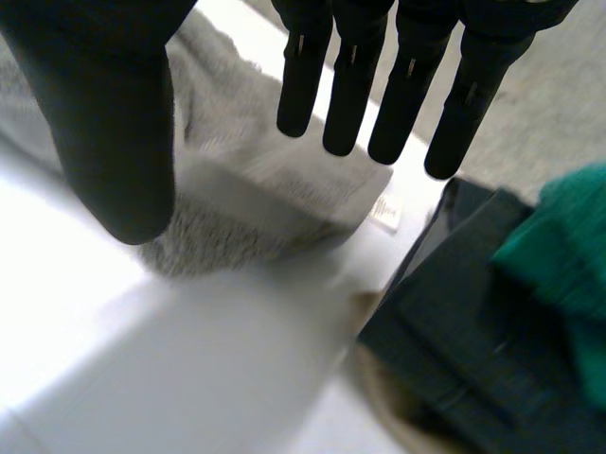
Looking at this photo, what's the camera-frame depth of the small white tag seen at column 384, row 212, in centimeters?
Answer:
29.4cm.
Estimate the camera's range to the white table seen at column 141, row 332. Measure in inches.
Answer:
That's 5.2in.
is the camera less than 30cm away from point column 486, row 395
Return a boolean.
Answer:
true
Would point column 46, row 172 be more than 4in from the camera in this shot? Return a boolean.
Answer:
true
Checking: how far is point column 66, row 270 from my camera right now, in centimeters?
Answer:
I'd say 13.4cm.
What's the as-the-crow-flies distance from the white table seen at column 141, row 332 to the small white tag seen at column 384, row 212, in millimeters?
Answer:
~209mm
